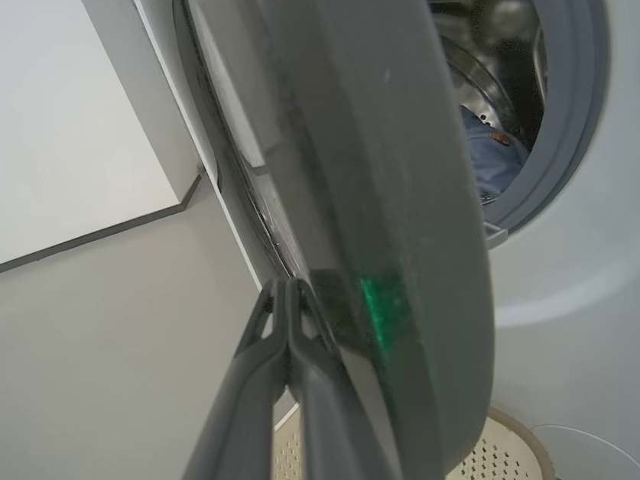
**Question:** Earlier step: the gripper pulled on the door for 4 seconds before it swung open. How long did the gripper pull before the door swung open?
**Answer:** 4 seconds.

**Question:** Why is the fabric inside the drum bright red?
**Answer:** It isn't red; it's blue.

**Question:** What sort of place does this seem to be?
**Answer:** A laundry area.

**Question:** Tell me whether the spot at pixel (534, 216) is closer to the camera than the clothes at pixel (493, 163). (Y/N)
**Answer:** Y

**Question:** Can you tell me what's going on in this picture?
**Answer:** A gripper is at the open door of a front-loading washer or dryer with blue fabric inside its metal drum, and part of a beige basket with holes shows below.

